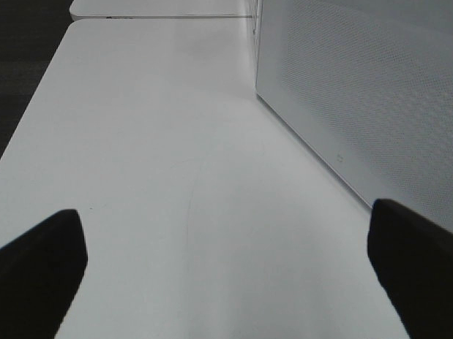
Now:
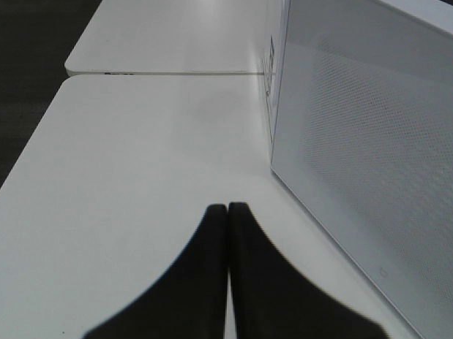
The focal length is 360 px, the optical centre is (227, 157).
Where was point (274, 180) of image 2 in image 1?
[258, 103]
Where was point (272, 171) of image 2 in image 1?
[257, 94]
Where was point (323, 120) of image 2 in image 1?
[295, 40]
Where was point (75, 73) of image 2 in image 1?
[79, 17]
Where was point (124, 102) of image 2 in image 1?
[126, 42]
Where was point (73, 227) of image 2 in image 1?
[91, 140]
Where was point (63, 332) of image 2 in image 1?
[91, 211]
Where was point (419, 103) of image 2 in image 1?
[358, 11]
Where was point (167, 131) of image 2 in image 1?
[165, 66]
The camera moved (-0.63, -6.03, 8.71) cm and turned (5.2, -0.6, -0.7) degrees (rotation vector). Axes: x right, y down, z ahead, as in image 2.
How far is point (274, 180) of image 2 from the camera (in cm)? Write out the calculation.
In image 1: (258, 103)
Lens distortion: small
With the camera's turn undone = (258, 103) rotated by (-5.2, 0.6, 0.7) degrees = (262, 136)
Disparity in y = 136 - 180 = -44 px
Pixels from centre = 136 - 157 = -21 px
Depth = (focal length * move down - pixels from centre * move ahead) / disparity = (360 * (-6.03) - (-21) * 8.71) / (-44) = (-2170.8 - (-182.91)) / (-44) = -1987.89 / (-44) = 45.2 cm
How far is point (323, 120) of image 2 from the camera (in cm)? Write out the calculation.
In image 1: (295, 40)
Lens distortion: small
With the camera's turn undone = (295, 40) rotated by (-5.2, 0.6, 0.7) degrees = (298, 76)
Disparity in y = 76 - 120 = -44 px
Pixels from centre = 76 - 157 = -81 px
Depth = (focal length * move down - pixels from centre * move ahead) / disparity = (360 * (-6.03) - (-81) * 8.71) / (-44) = (-2170.8 - (-705.51)) / (-44) = -1465.29 / (-44) = 33.3 cm
